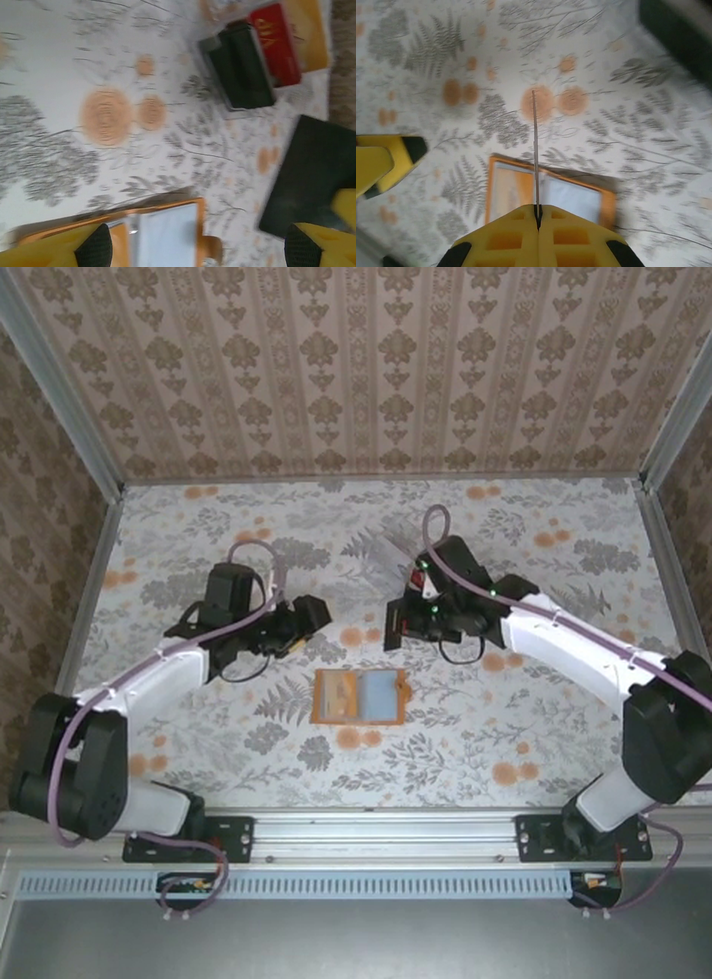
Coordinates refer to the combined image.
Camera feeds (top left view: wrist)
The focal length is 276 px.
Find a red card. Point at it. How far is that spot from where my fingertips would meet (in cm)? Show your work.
Where the fingertips would meet: at (199, 236), depth ≈ 9.4 cm
Red card: at (277, 32), depth ≈ 24.9 cm
Ahead = object depth - fingertip depth = 24.9 - 9.4 = 15.5 cm
Right of the fingertips ≈ 7.4 cm
Down from the fingertips ≈ -12.8 cm
Straight-line distance = √(ahead² + right² + down²) = √(15.5² + 7.4² + (-12.8)²) = 21.4 cm
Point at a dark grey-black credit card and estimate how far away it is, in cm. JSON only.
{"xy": [314, 173], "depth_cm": 17.9}
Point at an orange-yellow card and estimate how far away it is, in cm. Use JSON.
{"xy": [308, 21], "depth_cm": 25.5}
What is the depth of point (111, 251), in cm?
9.5
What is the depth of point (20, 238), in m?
0.15
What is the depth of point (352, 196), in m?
0.17
